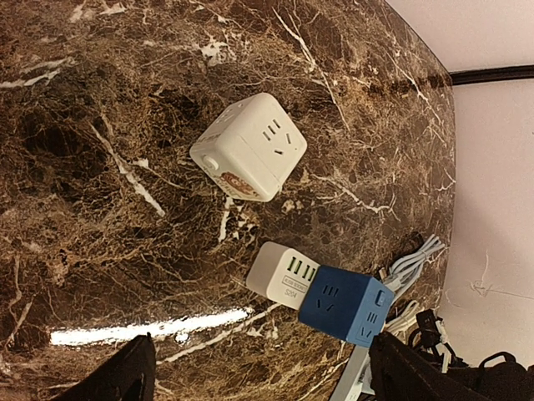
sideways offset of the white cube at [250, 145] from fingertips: 0.9 cm left
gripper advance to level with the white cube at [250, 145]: 11.6 cm
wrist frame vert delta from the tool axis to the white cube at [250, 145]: 4.6 cm up
